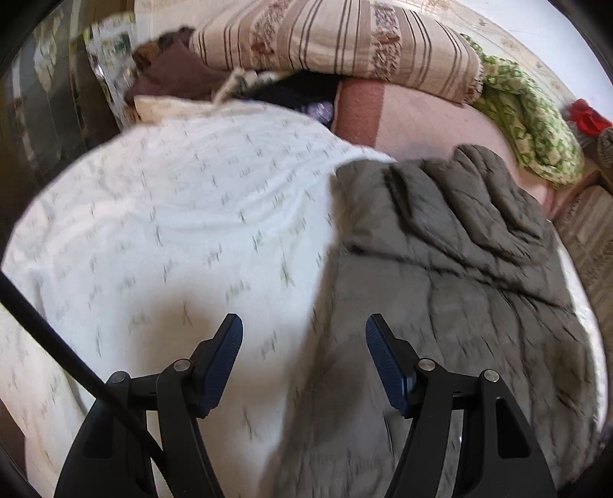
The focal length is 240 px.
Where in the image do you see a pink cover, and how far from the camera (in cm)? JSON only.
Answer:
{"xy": [418, 126], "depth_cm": 45.2}

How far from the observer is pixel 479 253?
21.8 centimetres

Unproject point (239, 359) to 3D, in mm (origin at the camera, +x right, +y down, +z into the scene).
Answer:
(-54, 84, 173)

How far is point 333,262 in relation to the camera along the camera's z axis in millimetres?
242

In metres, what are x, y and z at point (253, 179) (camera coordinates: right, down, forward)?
(-0.077, -0.115, 0.335)

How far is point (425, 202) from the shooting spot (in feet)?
0.73

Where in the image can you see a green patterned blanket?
(533,119)

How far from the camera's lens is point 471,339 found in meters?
0.18

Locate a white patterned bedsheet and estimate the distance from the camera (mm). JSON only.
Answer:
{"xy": [172, 215], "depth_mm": 265}

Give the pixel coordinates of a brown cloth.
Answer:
[172,73]

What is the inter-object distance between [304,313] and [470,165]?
1.035 ft

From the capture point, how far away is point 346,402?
0.14 m

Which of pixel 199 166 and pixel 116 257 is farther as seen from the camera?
pixel 199 166

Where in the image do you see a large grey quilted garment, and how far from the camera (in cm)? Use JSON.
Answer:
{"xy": [452, 276], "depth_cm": 23.5}

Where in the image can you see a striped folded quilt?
(337, 42)

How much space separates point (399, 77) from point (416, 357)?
59.7 cm

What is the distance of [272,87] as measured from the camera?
494 mm

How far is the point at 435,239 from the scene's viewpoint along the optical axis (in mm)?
228

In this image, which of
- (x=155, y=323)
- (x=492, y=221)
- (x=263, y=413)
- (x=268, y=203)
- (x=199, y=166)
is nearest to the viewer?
(x=263, y=413)

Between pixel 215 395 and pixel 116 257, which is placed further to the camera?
pixel 116 257

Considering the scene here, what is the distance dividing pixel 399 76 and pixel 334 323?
564 millimetres

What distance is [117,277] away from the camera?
0.19 m

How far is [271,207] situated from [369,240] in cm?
13.5
